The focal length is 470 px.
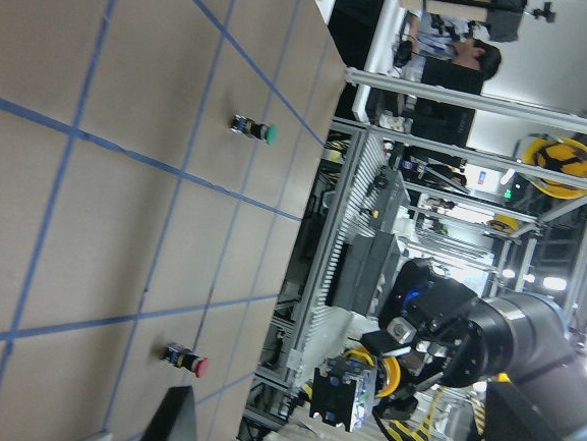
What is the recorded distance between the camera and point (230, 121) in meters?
0.764

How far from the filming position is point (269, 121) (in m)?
0.881

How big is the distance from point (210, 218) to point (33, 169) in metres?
0.347

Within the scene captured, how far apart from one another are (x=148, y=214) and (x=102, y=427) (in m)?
0.325

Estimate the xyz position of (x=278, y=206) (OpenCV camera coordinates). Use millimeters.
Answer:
(-33, -31, 1034)

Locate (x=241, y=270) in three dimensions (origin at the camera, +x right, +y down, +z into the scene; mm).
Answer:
(-106, 102, 962)

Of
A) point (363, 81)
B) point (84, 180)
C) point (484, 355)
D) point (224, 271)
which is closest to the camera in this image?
point (484, 355)

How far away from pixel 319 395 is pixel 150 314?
1.231ft

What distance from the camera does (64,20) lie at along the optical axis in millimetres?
454

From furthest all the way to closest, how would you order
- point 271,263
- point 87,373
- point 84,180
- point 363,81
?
point 363,81, point 271,263, point 87,373, point 84,180

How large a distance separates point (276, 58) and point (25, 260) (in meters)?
0.537

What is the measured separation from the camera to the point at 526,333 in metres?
0.441

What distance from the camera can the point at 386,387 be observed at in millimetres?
412

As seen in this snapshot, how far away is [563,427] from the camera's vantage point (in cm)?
45.3

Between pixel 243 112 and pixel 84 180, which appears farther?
pixel 243 112

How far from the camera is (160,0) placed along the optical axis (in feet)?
1.825

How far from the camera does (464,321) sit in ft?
1.376

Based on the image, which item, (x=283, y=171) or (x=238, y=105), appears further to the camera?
(x=283, y=171)

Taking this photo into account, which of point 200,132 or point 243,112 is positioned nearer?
point 200,132

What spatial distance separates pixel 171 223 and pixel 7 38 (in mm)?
338

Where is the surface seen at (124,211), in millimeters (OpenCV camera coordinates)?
(-216, -12, 605)

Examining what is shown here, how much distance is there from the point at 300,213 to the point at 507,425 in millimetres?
1046

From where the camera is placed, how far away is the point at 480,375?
408mm
